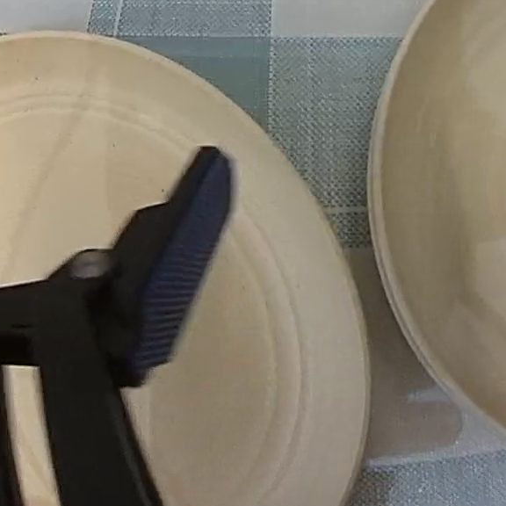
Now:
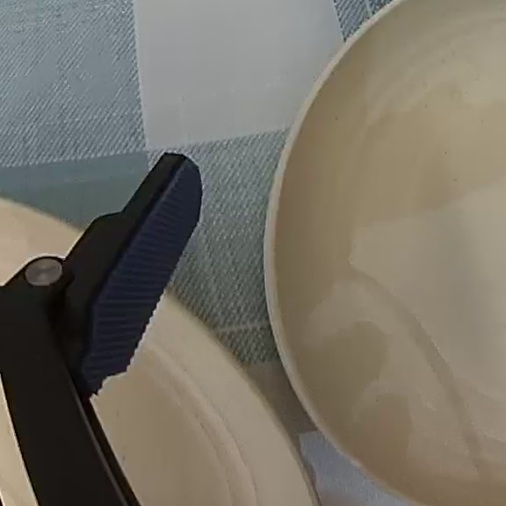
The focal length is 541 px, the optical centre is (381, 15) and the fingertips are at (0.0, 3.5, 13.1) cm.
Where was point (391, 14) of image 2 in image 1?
out of view
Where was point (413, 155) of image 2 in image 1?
out of view
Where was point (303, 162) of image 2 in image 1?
[411, 72]
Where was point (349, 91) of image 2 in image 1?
[458, 14]
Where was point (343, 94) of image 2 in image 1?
[451, 15]
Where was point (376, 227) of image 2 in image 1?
[473, 142]
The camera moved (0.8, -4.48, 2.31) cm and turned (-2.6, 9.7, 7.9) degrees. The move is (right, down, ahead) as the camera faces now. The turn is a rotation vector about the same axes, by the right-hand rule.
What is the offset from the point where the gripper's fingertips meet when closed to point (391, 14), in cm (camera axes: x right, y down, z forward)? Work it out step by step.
Match in image 1: out of view, so can't triangulate
Depth ≈ 19.7 cm
Right of the camera = (x - centre x) · depth / focal length = (391 - 381) · 19.7 / 541 = 0.4 cm
Down from the camera = (y - centre y) · depth / focal length = (14 - 15) · 19.7 / 541 = 0.0 cm
Offset = (right, down, depth) - fingertips = (0.4, 0.0, 19.7) - (0.0, 3.5, 13.1) = (0.4, -3.5, 6.6) cm
If I closed now, would that point be between the fingertips? no
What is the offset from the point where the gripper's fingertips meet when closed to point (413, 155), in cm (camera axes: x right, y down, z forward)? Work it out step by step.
Match in image 1: out of view, so can't triangulate
Depth ≈ 20.7 cm
Right of the camera = (x - centre x) · depth / focal length = (413 - 381) · 20.7 / 541 = 1.2 cm
Down from the camera = (y - centre y) · depth / focal length = (155 - 15) · 20.7 / 541 = 5.4 cm
Offset = (right, down, depth) - fingertips = (1.2, 5.4, 20.7) - (0.0, 3.5, 13.1) = (1.2, 1.9, 7.6) cm
If I closed now, would that point be between the fingertips? no
